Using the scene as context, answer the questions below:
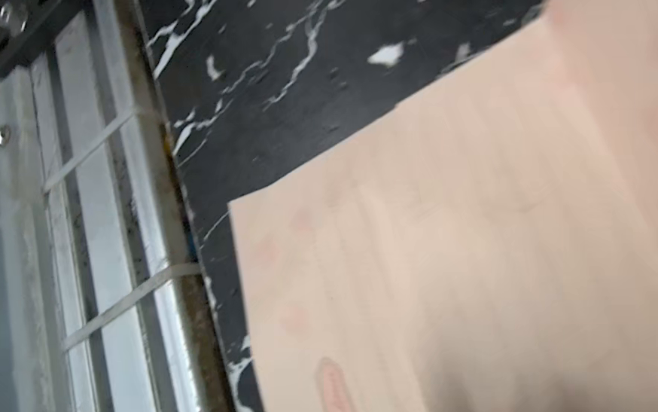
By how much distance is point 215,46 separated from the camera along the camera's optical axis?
0.619 ft

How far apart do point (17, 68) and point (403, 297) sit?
22.9 cm

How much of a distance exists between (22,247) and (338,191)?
158 millimetres

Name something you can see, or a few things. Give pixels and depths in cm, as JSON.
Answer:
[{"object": "metal frame rail", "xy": [119, 294], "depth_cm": 20.1}]

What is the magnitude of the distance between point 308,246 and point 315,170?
21 mm

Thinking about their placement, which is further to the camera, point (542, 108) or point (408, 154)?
point (408, 154)

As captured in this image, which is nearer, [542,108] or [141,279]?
[542,108]

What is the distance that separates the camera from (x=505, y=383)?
0.378 feet

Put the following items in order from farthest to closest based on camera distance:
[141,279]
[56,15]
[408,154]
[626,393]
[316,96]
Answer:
[56,15] → [141,279] → [316,96] → [408,154] → [626,393]

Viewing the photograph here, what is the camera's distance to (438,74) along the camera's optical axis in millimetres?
134

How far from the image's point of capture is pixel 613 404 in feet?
0.333

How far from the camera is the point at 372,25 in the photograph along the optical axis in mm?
149

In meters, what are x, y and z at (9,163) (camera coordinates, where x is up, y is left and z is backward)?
(0.020, 0.144, -0.253)

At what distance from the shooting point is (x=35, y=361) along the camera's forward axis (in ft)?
0.723

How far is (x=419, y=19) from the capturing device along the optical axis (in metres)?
0.139

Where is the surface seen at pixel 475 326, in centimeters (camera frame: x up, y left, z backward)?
(-2.7, -3.6, -12.1)

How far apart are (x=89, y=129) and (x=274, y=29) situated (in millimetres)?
101

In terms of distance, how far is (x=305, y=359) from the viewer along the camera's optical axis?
14.9 centimetres
